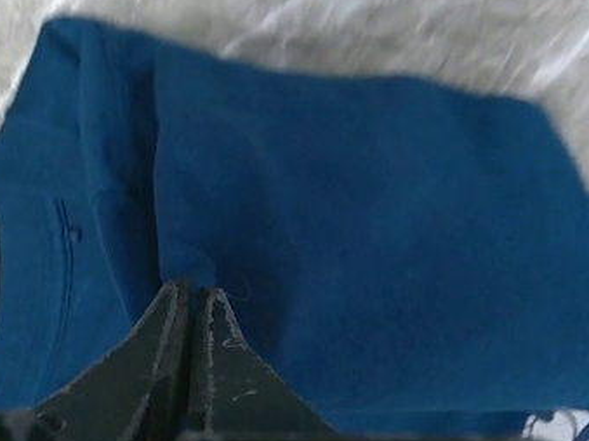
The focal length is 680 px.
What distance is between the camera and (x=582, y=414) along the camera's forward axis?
0.302 metres

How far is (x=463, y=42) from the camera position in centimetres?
24.7

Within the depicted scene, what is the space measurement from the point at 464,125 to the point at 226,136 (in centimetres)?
8.6

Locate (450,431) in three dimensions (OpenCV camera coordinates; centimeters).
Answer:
(6.4, 8.7, 28.6)

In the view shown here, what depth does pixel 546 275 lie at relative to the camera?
25.5 cm

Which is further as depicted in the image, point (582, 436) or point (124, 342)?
point (582, 436)

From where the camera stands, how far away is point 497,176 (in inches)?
9.94

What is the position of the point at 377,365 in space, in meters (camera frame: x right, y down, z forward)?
(0.028, 0.050, 0.239)

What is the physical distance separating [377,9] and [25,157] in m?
0.133

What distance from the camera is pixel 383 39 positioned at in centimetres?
24.2

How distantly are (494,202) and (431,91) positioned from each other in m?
0.046

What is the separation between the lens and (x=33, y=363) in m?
0.257

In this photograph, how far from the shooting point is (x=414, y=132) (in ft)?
0.803

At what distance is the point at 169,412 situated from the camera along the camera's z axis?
8.2 cm

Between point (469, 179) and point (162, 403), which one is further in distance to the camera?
point (469, 179)

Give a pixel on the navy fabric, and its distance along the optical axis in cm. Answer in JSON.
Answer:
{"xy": [367, 233], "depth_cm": 24.0}

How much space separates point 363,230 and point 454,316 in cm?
4.5

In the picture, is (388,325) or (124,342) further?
(388,325)
